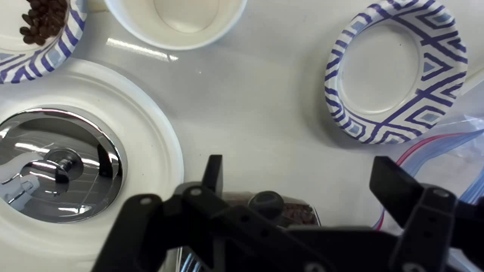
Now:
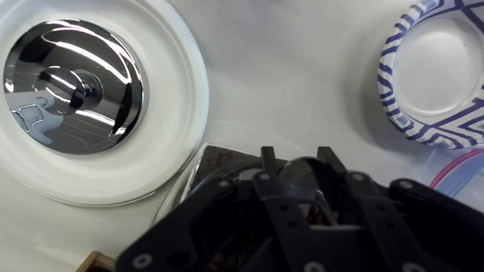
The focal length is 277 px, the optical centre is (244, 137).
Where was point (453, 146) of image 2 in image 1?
[402, 141]
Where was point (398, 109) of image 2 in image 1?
[349, 122]
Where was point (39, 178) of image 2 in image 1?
[49, 246]
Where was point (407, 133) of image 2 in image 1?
[360, 139]
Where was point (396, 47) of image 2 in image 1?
[336, 71]
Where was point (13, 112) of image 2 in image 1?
[10, 203]
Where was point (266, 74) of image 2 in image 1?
[226, 111]
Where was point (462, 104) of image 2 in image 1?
[407, 97]
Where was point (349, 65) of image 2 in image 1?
[300, 86]
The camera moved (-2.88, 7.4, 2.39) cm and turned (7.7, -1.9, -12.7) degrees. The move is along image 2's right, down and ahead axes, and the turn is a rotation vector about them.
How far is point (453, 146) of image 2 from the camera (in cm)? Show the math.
Same point in image 1: (402, 141)
Lens distortion: small
Corrected for the turn = (402, 141) rotated by (-7.7, 1.9, 12.7) degrees = (408, 216)
Parallax in y = 216 - 146 = 70 px
Pixels from centre = 216 - 137 = 79 px
Depth = (focal length * move down - pixels from centre * move ahead) / parallax = (277 * 7.4 - 79 * 2.39) / 70 = (2049.8 - 188.81) / 70 = 1860.99 / 70 = 26.6 cm
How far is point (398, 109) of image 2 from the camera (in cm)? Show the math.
Same point in image 1: (349, 122)
Lens distortion: small
Corrected for the turn = (349, 122) rotated by (-7.7, 1.9, 12.7) degrees = (357, 184)
Parallax in y = 184 - 109 = 75 px
Pixels from centre = 184 - 137 = 47 px
Depth = (focal length * move down - pixels from centre * move ahead) / parallax = (277 * 7.4 - 47 * 2.39) / 75 = (2049.8 - 112.33) / 75 = 1937.47 / 75 = 25.8 cm
